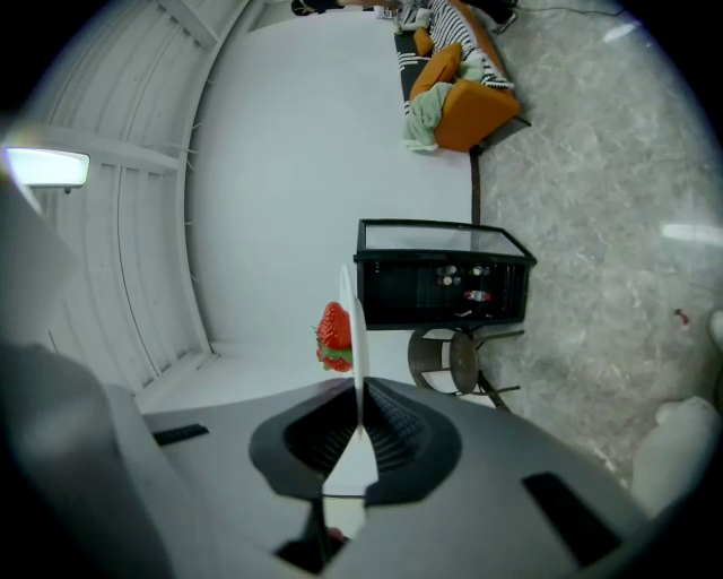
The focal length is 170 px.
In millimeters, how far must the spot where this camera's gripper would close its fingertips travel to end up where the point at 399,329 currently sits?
791

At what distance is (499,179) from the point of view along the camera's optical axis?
37.37 inches

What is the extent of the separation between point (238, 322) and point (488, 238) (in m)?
2.21

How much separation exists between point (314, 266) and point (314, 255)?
9.0 cm

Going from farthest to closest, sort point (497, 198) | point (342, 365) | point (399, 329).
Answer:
point (497, 198), point (399, 329), point (342, 365)

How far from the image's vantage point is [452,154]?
3.700 feet

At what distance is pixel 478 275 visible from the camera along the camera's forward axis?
995 mm

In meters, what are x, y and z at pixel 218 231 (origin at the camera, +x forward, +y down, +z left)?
(1.247, -0.532, 1.320)

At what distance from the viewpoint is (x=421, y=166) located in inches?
45.59

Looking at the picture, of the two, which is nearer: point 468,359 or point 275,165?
point 468,359

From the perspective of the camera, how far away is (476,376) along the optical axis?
2.706 feet

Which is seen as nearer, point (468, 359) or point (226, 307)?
point (468, 359)

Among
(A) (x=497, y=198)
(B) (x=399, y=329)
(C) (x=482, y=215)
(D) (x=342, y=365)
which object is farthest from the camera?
(C) (x=482, y=215)

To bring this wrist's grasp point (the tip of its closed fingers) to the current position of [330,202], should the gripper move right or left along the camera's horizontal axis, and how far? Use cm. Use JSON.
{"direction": "left", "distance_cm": 24.5}

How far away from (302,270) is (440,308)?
1083mm

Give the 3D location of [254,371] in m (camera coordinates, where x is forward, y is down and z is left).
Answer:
(1.332, 0.752, 0.995)

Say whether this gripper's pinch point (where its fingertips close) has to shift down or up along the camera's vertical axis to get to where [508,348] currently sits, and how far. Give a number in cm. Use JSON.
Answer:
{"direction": "down", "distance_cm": 37.8}

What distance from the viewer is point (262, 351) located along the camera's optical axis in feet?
4.94

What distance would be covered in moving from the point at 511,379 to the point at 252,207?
241.6 centimetres

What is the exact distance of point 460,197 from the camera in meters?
1.22

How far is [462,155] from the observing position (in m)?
1.13

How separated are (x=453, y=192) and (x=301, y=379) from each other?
2.00m

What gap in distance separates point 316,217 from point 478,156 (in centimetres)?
151.4

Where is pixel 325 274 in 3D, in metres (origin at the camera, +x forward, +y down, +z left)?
(1.351, -0.123, 0.299)

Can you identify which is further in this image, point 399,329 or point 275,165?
point 275,165

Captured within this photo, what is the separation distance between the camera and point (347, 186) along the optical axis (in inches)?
46.95

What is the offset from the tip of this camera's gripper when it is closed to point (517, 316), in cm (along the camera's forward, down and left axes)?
(75.2, 11.5, -98.4)
